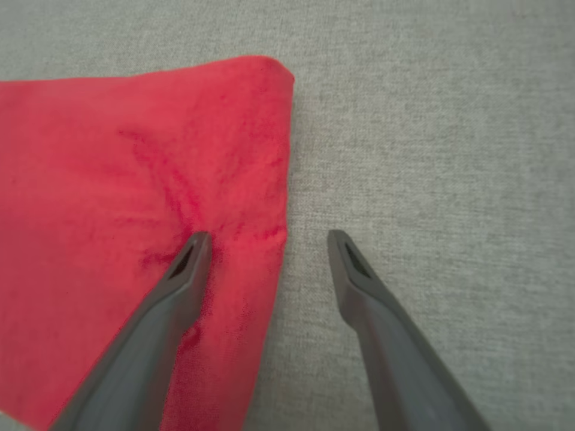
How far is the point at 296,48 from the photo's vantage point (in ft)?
0.480

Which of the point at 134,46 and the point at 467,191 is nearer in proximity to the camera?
the point at 467,191

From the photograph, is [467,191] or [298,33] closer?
[467,191]

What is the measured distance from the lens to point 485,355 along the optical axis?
0.319ft

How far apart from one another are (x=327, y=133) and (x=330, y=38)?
56 mm

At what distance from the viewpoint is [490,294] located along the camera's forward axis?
0.334 ft

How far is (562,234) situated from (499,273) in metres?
0.026

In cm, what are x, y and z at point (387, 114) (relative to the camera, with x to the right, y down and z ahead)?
(4.1, -4.2, 12.7)

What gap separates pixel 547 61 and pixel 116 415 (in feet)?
0.618

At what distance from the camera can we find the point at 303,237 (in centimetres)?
11.4

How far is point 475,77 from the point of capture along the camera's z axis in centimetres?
12.8

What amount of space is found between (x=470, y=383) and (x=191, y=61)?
183 mm

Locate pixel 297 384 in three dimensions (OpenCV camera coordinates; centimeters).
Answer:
(0.3, 5.8, 10.1)

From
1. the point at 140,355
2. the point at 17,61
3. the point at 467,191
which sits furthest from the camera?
the point at 17,61

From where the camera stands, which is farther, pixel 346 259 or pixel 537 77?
pixel 537 77

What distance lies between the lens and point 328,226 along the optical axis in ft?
0.376

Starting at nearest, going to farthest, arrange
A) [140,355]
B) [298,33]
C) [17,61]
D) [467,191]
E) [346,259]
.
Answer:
[140,355], [346,259], [467,191], [298,33], [17,61]

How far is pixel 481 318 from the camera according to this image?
100 millimetres

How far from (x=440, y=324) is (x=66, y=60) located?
0.247m

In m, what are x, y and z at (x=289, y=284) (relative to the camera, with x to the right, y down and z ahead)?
(0.001, 0.026, 0.109)

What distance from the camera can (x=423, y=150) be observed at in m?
0.120

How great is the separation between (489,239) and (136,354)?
0.114m

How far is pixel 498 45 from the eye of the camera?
133 millimetres
